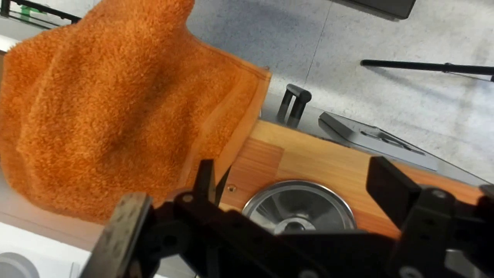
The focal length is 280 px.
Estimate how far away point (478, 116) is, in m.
0.76
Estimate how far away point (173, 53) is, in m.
0.23
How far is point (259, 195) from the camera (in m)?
0.23
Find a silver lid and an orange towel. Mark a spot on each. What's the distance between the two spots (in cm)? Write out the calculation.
Silver lid: pixel (307, 205), depth ≈ 23.3 cm
Orange towel: pixel (127, 116), depth ≈ 20.8 cm
Difference in the image plane ≈ 15.5 cm
Depth difference = 23.3 - 20.8 = 2.5 cm
Total distance = sqrt(difference in the image plane^2 + depth difference^2) = sqrt(15.5^2 + 2.5^2) = 15.7 cm
